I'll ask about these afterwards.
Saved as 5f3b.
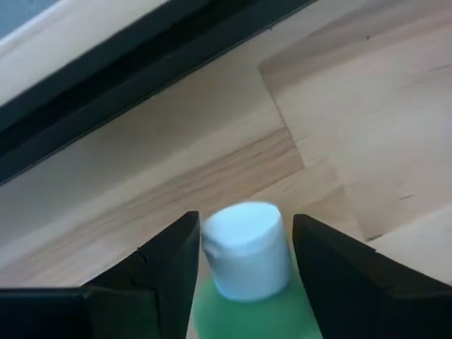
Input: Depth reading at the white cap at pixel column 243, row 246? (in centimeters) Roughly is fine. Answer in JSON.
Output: {"value_cm": 10}
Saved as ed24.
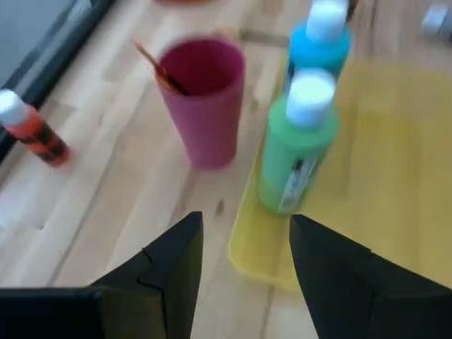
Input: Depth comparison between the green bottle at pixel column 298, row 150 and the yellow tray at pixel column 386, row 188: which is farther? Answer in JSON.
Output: {"value": "yellow tray"}
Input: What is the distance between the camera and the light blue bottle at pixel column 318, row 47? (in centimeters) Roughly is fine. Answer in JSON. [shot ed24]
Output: {"value_cm": 24}
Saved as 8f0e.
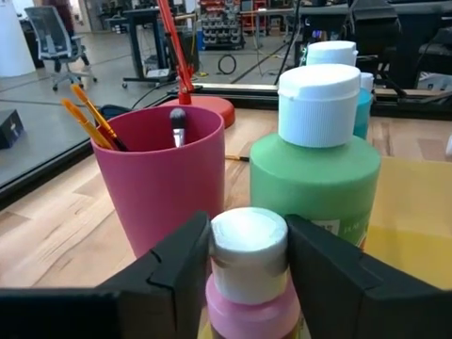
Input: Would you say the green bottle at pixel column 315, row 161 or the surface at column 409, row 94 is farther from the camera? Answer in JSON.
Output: {"value": "surface at column 409, row 94"}
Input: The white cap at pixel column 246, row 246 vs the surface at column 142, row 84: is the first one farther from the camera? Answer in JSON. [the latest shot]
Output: {"value": false}
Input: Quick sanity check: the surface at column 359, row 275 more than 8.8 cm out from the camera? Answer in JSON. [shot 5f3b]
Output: {"value": false}
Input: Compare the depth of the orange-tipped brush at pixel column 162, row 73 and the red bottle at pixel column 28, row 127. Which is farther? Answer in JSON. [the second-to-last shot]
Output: {"value": "red bottle"}
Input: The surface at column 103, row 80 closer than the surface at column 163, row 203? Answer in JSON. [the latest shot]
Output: {"value": false}
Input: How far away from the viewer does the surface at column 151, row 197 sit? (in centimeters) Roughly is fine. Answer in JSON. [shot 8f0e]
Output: {"value_cm": 16}
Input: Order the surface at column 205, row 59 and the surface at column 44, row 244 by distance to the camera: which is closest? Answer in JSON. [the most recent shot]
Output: {"value": "surface at column 44, row 244"}
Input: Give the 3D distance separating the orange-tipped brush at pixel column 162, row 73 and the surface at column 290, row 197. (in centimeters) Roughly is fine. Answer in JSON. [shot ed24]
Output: {"value_cm": 15}
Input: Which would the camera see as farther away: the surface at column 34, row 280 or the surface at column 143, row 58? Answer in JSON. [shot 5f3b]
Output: {"value": "surface at column 34, row 280"}
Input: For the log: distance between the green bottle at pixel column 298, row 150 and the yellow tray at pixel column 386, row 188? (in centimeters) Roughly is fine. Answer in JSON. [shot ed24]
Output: {"value_cm": 18}
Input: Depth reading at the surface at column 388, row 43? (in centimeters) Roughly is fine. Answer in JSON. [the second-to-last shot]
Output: {"value_cm": 43}
